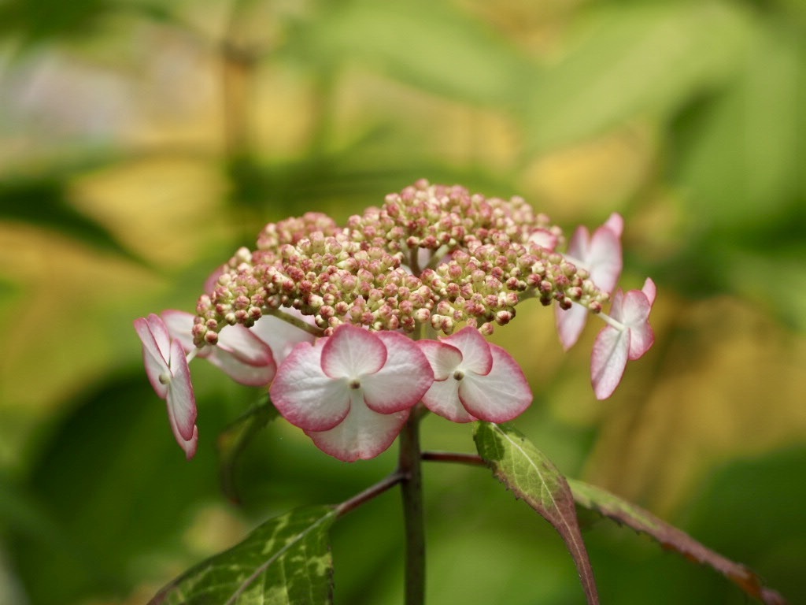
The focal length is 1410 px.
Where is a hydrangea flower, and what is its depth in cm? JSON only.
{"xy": [351, 389], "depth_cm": 25.7}
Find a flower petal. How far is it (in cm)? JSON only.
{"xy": [360, 433], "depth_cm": 26.1}
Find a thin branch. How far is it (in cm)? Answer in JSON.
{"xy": [369, 494], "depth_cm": 28.7}
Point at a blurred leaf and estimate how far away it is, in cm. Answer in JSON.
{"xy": [240, 441], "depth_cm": 31.1}
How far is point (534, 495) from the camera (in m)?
0.261
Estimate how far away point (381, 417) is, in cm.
26.1
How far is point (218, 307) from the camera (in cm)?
26.7
